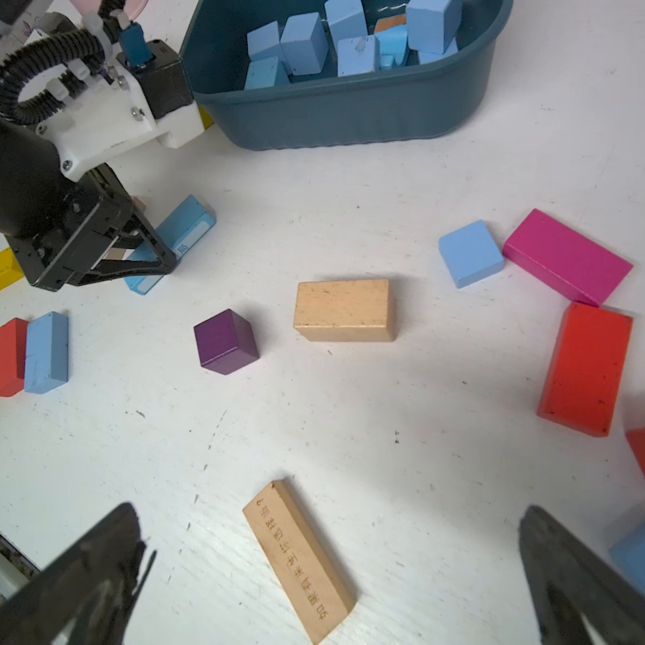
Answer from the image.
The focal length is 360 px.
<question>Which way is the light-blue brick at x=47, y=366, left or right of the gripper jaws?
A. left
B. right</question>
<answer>A</answer>
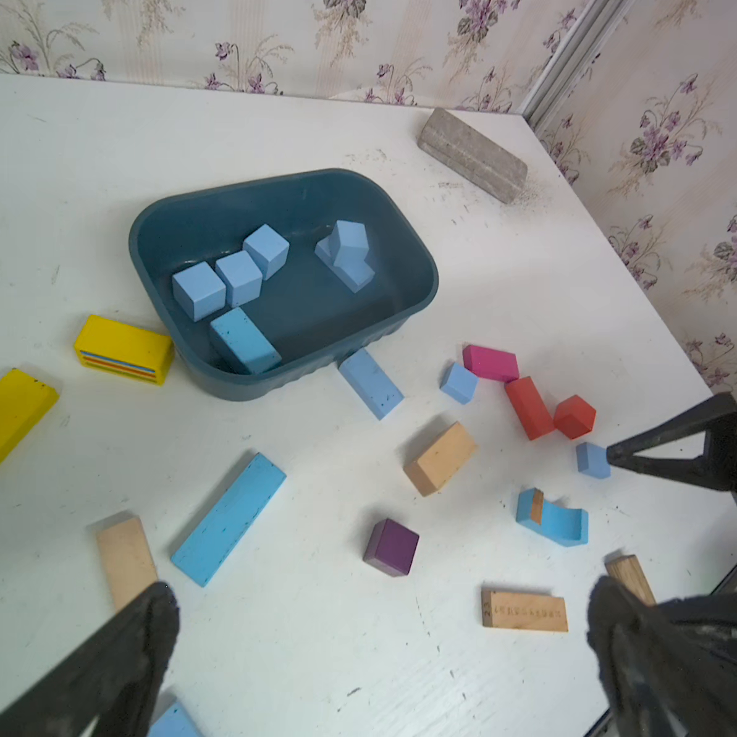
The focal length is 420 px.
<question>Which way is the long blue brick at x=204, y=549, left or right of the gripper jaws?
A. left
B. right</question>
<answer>A</answer>
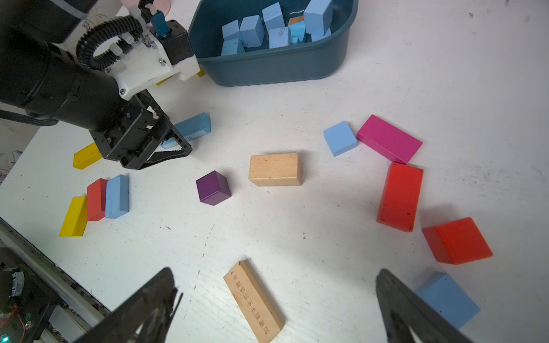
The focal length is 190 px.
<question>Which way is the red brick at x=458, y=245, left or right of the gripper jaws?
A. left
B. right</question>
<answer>B</answer>
